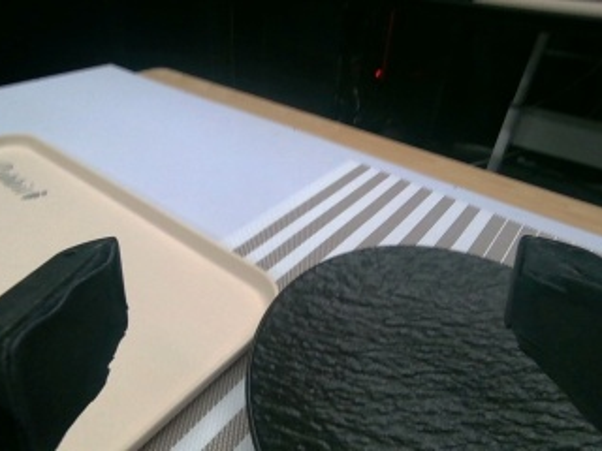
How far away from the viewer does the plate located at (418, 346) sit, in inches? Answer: The plate located at (418, 346) sits about 9 inches away.
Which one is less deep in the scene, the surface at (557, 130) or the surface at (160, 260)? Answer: Looks like the surface at (160, 260).
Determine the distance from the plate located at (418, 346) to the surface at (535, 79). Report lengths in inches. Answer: ~64 inches
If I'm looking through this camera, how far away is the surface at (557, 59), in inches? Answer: Estimated at 58 inches.
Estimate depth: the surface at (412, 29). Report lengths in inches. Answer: I'd estimate 67 inches.
